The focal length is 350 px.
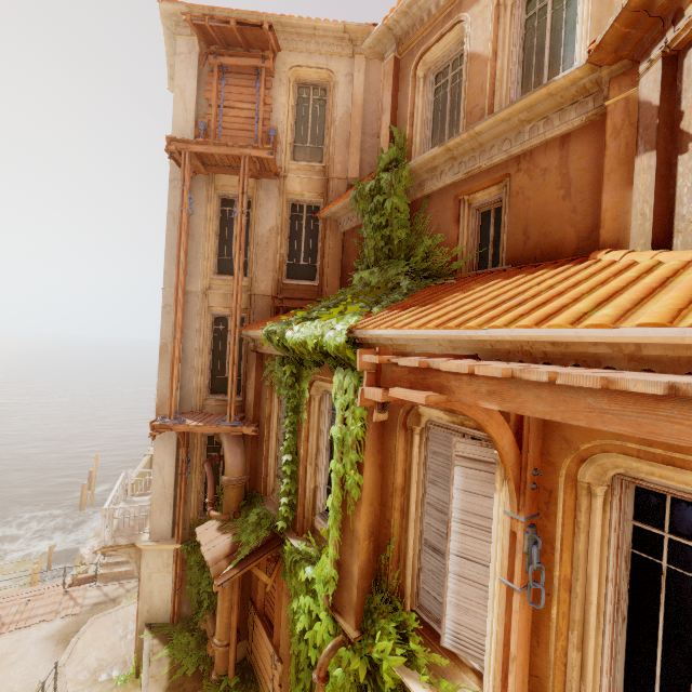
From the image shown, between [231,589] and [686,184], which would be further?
[231,589]

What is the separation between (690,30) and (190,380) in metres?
11.9

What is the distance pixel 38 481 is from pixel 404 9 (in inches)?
2181

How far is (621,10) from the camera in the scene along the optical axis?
13.0 feet

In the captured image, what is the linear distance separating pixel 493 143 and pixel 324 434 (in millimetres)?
6566

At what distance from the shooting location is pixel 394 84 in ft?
28.8

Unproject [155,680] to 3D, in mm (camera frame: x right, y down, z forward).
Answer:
(-4835, 8478, 8766)

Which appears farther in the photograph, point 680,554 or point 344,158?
point 344,158

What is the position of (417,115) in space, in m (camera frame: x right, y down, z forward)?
(1.75, -5.62, 8.42)

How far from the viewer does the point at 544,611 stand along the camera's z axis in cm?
324

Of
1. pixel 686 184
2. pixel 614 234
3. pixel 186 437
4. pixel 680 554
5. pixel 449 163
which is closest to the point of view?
pixel 680 554

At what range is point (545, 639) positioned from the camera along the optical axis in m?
3.22

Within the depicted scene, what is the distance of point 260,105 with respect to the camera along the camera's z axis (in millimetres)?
10570

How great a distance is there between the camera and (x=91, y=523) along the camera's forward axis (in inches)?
1283

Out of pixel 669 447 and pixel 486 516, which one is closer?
pixel 669 447

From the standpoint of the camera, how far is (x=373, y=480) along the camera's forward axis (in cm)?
520

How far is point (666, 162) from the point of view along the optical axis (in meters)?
3.94

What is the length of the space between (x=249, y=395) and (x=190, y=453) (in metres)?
2.94

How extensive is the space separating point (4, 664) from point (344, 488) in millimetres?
14935

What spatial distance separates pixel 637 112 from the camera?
452 cm

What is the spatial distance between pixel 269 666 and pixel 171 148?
13045 mm

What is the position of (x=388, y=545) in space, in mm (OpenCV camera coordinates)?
(624, 2914, 5055)

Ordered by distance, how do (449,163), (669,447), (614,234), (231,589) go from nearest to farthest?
(669,447)
(614,234)
(449,163)
(231,589)
